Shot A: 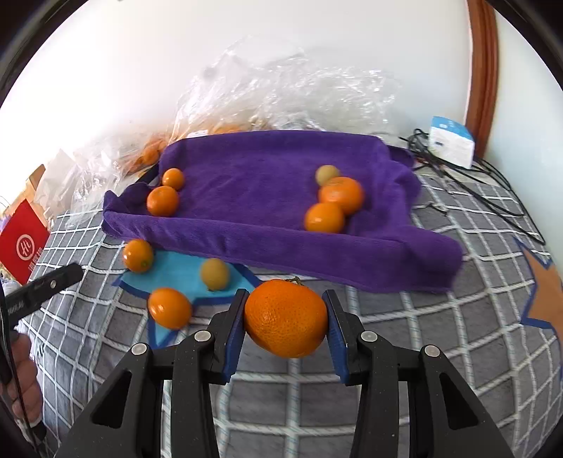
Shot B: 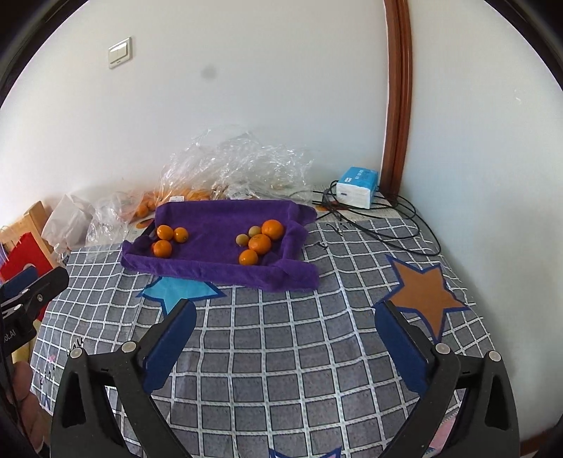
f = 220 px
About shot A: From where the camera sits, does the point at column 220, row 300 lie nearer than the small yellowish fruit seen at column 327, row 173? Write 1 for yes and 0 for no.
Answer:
1
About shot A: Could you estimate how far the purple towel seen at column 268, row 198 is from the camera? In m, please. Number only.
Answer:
0.233
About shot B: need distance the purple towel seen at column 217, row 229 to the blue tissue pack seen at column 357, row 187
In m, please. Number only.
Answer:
0.340
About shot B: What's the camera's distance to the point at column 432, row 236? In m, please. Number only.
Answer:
0.470
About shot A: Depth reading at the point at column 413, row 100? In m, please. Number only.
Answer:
0.346
